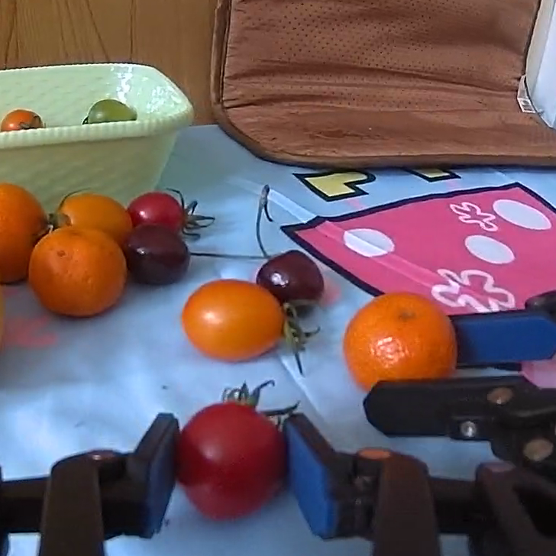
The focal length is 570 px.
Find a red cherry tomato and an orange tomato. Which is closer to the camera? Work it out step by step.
Red cherry tomato: at (231, 459), depth ≈ 13.3 cm
Orange tomato: at (233, 319), depth ≈ 18.9 cm
Depths: 13.3 < 18.9
Closer to the camera: red cherry tomato
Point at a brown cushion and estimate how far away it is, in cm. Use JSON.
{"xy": [378, 16], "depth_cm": 45.0}
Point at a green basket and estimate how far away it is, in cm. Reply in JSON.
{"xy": [27, 138], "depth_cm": 22.7}
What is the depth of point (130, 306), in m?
0.220
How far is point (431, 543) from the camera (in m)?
0.070
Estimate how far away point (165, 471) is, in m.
0.126
